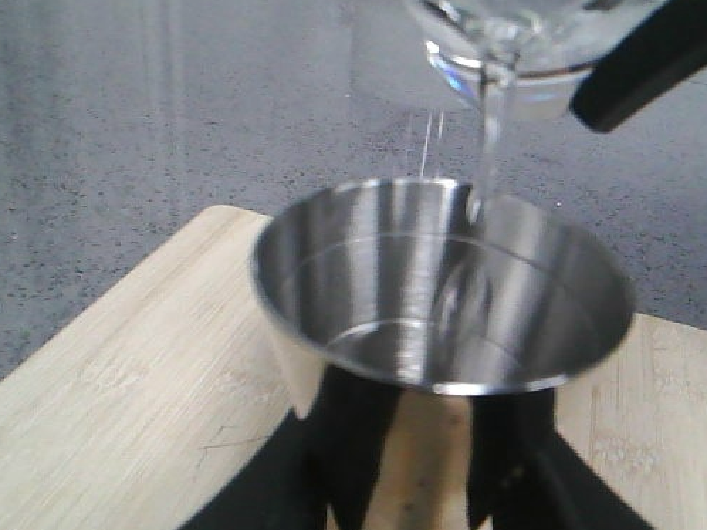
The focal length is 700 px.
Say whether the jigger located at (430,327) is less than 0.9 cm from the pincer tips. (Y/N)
N
